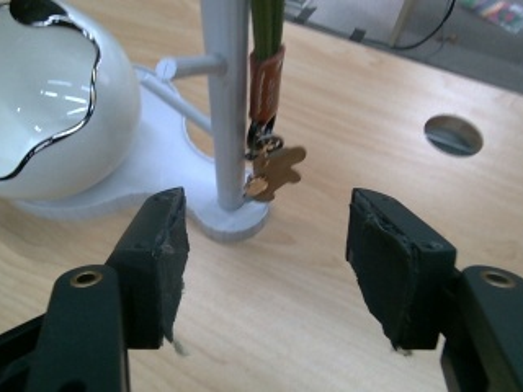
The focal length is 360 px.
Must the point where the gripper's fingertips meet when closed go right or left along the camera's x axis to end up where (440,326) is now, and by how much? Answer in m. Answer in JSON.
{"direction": "right", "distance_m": 0.036}

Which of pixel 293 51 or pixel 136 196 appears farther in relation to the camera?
pixel 293 51

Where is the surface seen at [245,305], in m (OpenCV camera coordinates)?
(-0.010, 0.072, 0.232)

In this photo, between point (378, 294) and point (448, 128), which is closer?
point (378, 294)

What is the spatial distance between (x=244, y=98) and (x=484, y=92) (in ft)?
0.96

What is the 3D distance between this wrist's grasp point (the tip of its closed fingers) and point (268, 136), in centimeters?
9.4

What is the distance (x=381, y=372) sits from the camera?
0.21 m

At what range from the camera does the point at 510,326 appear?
0.06m

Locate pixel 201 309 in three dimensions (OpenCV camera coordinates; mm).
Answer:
(-39, 74, 229)

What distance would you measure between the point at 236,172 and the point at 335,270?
9.8 centimetres

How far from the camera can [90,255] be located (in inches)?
9.64

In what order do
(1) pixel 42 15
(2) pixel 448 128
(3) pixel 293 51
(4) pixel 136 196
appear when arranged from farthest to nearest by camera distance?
(3) pixel 293 51 → (2) pixel 448 128 → (4) pixel 136 196 → (1) pixel 42 15

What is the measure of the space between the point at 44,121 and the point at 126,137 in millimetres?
93

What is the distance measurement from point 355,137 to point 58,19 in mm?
238

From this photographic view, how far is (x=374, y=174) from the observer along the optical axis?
29.5cm

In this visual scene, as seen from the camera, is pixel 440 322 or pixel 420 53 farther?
pixel 420 53

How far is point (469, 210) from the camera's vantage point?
280 mm

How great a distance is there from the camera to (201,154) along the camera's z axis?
280 mm

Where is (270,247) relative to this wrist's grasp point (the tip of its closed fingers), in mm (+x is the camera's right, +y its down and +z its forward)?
(4, 28, 142)

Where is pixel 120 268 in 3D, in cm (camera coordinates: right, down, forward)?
(-2.9, 1.5, 7.1)

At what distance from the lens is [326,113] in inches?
12.98

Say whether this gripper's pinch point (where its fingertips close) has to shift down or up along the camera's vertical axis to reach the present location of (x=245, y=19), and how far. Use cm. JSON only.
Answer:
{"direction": "up", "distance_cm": 7.9}

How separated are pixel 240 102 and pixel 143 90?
0.586 feet

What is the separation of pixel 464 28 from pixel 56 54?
172.8cm

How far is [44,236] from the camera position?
251 millimetres

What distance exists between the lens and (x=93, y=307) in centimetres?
5.9

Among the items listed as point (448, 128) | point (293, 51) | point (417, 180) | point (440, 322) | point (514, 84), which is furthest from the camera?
point (514, 84)
